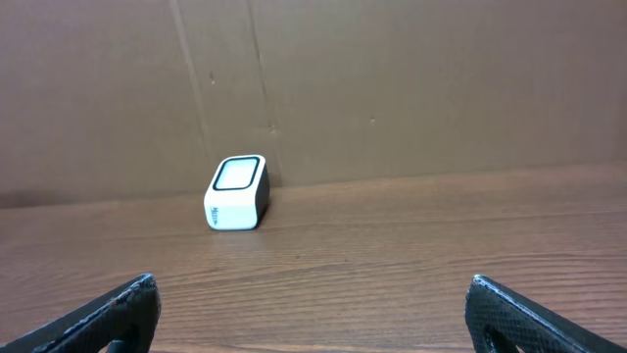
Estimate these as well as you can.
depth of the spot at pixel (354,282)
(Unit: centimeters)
38.0 cm
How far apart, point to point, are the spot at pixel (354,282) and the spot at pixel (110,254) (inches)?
15.9 in
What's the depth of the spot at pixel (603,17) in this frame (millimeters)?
494 mm
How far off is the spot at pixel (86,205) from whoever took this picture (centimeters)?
73.4 cm
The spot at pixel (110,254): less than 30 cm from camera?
no
